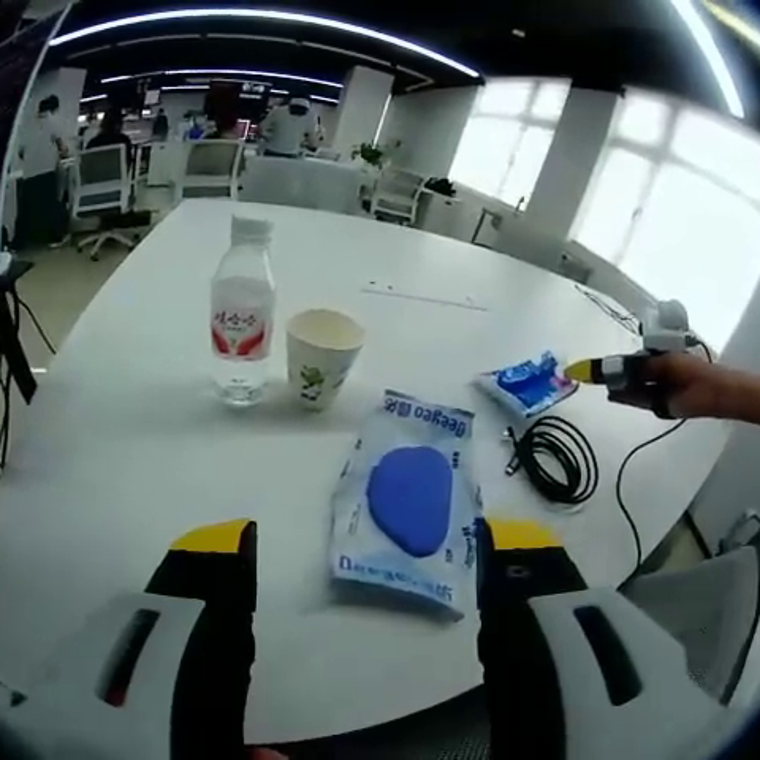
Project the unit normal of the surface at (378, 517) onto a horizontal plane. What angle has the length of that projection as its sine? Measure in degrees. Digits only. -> 1
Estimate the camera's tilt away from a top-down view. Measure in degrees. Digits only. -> 53
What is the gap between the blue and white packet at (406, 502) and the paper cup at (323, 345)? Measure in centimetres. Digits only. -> 3.3
